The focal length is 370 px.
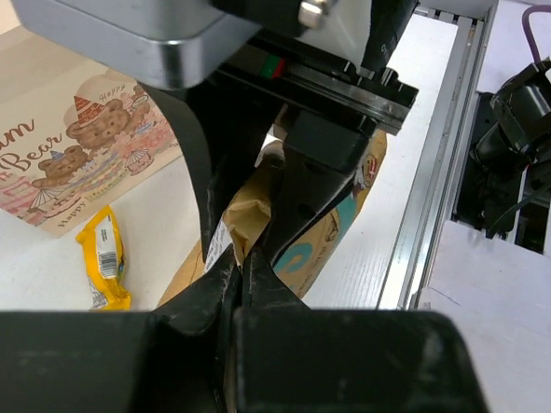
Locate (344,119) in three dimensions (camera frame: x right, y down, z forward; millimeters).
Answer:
(20, -25, 108)

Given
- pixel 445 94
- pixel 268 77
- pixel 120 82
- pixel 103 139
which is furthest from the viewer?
pixel 445 94

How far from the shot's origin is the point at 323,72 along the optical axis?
4.27 inches

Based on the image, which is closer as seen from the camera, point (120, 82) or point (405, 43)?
point (120, 82)

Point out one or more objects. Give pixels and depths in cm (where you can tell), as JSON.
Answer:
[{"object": "chip bag", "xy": [322, 239]}, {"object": "paper bag", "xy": [57, 162], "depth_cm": 34.4}]

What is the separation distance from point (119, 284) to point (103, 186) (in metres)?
0.12

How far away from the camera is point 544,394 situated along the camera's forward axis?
0.40m

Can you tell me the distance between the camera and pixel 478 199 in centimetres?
47.1

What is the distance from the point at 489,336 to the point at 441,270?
0.09 meters

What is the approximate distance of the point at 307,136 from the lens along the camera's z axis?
0.357ft

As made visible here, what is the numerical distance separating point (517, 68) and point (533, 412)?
0.45 m

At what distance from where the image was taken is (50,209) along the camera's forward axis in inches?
15.71

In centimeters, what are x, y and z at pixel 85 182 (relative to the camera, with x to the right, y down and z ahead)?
(-21.3, -2.7, 40.0)

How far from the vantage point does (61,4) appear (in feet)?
0.20

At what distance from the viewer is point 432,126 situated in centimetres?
51.2

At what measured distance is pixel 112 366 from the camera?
0.100ft

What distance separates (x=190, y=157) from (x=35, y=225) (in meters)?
0.35

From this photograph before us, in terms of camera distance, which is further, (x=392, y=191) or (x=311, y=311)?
(x=392, y=191)
